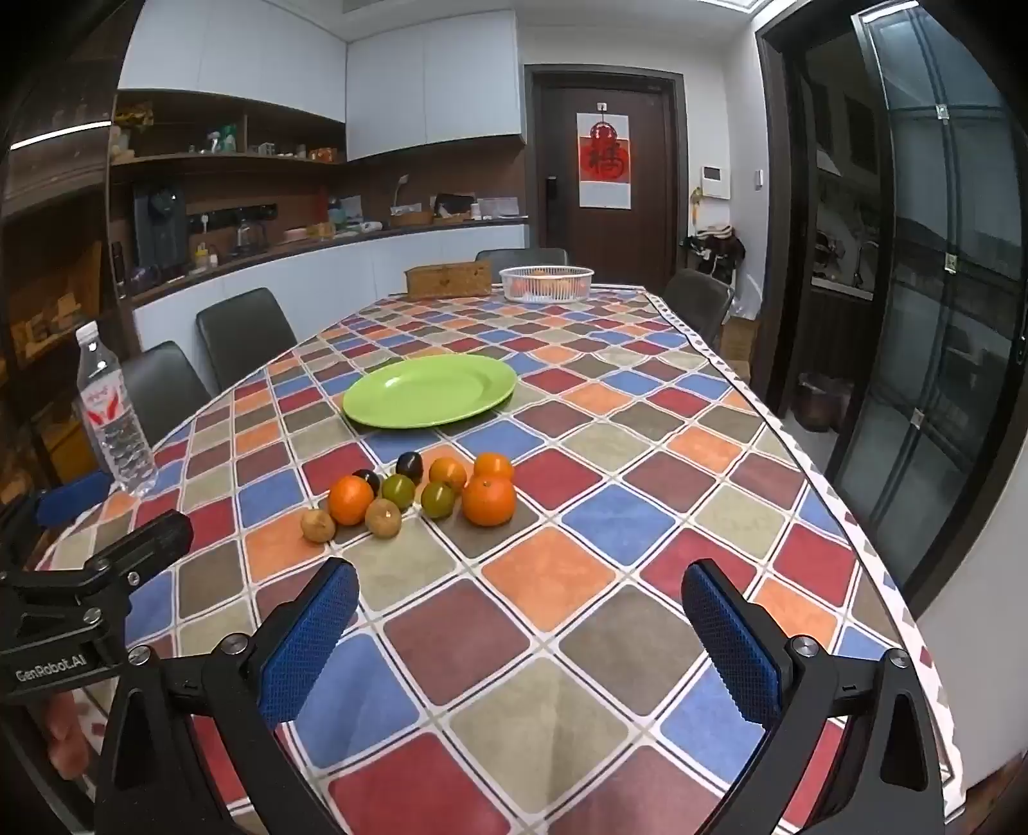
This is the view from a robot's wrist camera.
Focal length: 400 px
Between the wicker box at (473, 277) and the large orange at (487, 500), the nearer to the camera turns out to be the large orange.
From the lens, the white basket at (537, 285) is about 985 millimetres away.
The z-distance from the camera to the green plate at (437, 390) is 511 millimetres.
